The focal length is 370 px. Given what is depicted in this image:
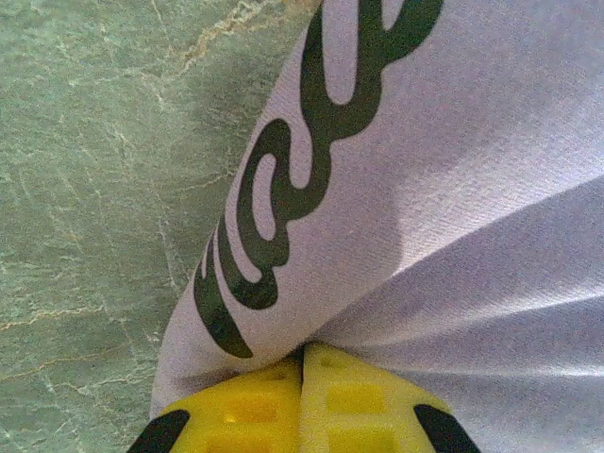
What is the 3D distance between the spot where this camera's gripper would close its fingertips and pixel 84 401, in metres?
0.06

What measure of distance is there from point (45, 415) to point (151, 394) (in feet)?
0.09

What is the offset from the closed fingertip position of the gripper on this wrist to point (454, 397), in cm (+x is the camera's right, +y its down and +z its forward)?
(3.9, 0.9, 0.1)

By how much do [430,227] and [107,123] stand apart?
0.07 meters

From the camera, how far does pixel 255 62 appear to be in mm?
74

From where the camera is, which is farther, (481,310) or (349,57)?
(481,310)

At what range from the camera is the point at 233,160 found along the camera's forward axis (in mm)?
80

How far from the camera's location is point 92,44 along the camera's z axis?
2.79 inches

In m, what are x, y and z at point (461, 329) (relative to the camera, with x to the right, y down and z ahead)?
(0.039, 0.024, 0.087)

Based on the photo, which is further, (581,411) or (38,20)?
(581,411)

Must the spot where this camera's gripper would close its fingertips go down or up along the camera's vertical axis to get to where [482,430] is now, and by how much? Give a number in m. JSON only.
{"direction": "down", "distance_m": 0.019}

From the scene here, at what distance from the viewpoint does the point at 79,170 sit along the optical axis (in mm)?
77

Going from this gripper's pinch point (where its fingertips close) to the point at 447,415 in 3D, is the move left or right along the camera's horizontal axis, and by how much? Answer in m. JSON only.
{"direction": "right", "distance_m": 0.023}

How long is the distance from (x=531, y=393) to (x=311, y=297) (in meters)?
0.07

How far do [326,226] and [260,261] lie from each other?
0.01 meters

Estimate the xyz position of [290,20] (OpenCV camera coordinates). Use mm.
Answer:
(-1, -41, 73)

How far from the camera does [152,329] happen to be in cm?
9.0

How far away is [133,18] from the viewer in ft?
0.23

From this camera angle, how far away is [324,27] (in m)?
0.06

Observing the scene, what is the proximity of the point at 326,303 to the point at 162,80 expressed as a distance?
55 millimetres

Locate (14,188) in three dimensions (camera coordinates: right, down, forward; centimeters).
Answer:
(-5.9, -0.8, 7.7)

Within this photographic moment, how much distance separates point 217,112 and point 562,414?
111 mm

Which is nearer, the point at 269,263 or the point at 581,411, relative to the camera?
the point at 269,263

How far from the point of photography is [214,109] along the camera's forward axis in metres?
0.08

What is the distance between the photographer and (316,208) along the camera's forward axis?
6.7 cm
